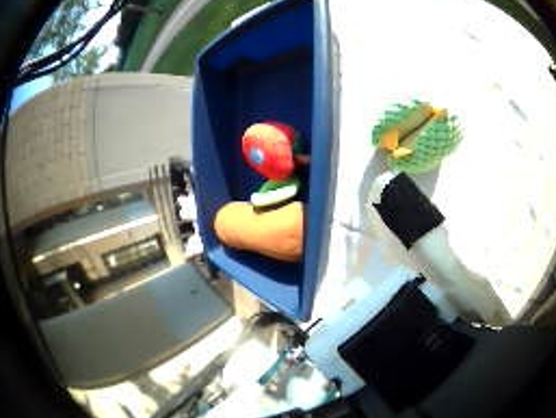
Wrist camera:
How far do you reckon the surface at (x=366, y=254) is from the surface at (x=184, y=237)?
Just about 95.1 cm.

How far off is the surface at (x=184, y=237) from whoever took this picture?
About 88.7 cm from the camera.

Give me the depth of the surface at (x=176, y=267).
The surface at (x=176, y=267) sits about 375.5 cm away.

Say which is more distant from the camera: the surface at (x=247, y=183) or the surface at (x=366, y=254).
The surface at (x=247, y=183) is more distant.

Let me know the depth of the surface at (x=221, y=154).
29.0 cm, roughly.

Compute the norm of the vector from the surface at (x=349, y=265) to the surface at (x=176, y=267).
approx 466.7 cm

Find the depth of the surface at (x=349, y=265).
23.4 cm from the camera.

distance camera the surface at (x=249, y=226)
Around 22.7 cm.

